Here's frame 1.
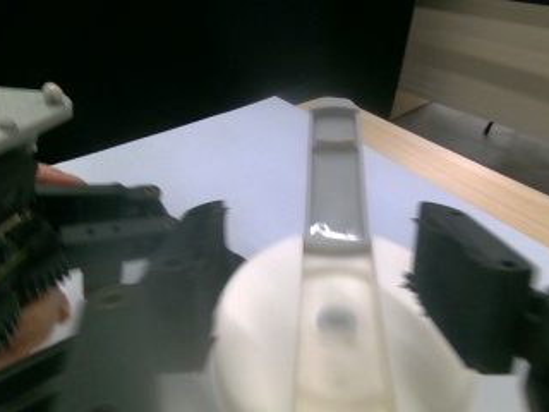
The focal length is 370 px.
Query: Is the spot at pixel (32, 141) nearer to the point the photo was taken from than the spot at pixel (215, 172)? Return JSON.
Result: {"value": true}
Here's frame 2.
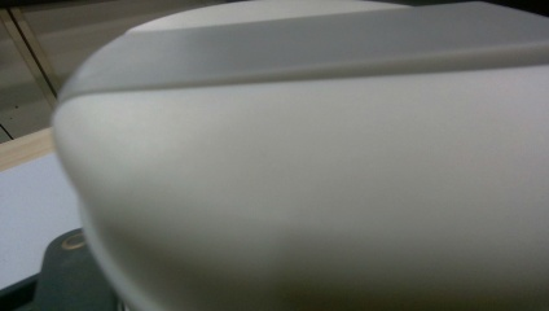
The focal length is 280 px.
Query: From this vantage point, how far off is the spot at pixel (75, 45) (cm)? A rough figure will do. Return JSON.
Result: {"value_cm": 108}
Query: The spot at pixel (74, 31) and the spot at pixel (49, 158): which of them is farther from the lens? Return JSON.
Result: {"value": "spot at pixel (74, 31)"}
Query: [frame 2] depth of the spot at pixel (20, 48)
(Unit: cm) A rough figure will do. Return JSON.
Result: {"value_cm": 96}
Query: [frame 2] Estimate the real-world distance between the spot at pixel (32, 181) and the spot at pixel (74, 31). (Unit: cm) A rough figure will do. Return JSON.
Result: {"value_cm": 115}
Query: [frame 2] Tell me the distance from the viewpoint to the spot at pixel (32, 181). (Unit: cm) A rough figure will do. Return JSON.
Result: {"value_cm": 20}
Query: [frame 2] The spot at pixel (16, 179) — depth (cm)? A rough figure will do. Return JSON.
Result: {"value_cm": 20}
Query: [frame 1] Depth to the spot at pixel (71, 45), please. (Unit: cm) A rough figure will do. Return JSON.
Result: {"value_cm": 61}
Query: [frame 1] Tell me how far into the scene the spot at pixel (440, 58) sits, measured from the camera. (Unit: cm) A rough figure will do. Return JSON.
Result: {"value_cm": 140}
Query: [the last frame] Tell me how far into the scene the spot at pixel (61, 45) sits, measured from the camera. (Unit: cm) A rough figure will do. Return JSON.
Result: {"value_cm": 104}
